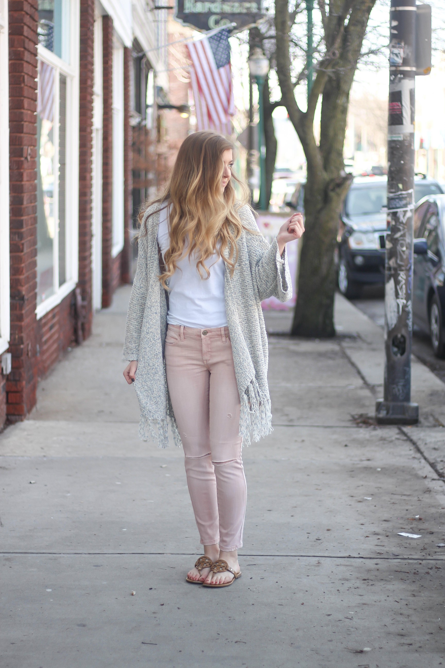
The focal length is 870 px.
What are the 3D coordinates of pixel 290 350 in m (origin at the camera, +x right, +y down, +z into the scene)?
(0.73, 0.18, 9.43)

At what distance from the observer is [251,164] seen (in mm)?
23422

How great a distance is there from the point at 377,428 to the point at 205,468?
113 inches

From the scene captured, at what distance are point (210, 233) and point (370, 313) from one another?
32.9ft

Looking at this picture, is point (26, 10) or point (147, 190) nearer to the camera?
point (26, 10)

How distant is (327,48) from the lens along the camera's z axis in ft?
28.8

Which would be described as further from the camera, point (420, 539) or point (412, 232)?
point (412, 232)

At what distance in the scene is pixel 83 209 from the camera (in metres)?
9.30

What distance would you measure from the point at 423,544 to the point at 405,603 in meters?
0.65

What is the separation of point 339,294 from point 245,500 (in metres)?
11.8

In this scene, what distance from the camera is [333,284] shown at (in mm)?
10164

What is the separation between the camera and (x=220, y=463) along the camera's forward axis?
3.53 meters

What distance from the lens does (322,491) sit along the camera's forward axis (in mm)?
4801

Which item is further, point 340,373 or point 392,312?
point 340,373

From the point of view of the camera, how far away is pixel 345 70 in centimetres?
892

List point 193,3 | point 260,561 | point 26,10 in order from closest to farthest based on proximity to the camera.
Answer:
point 260,561 → point 26,10 → point 193,3

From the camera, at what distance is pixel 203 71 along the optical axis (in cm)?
1437

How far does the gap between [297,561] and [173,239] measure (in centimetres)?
153

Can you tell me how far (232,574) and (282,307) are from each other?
29.7 ft

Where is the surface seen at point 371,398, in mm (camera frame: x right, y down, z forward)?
(1230, 533, 7164)

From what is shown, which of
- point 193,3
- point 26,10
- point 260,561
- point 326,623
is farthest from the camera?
point 193,3

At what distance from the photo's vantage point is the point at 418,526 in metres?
4.28

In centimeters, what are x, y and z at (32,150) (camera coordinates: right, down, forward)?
(-132, -128, 607)
